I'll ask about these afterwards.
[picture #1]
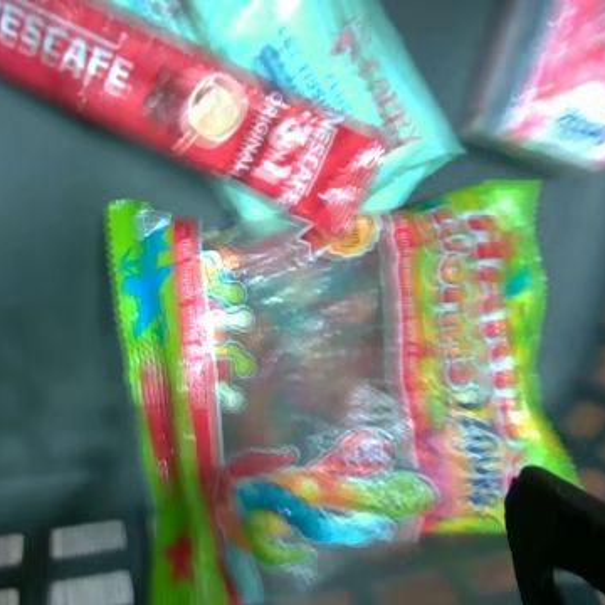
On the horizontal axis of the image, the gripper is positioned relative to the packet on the left.
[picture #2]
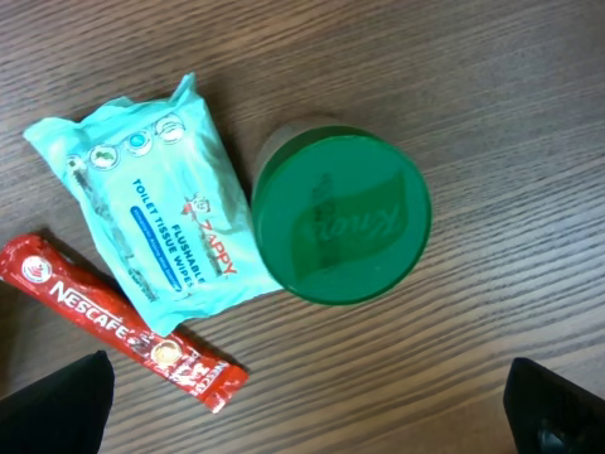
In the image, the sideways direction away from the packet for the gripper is right.
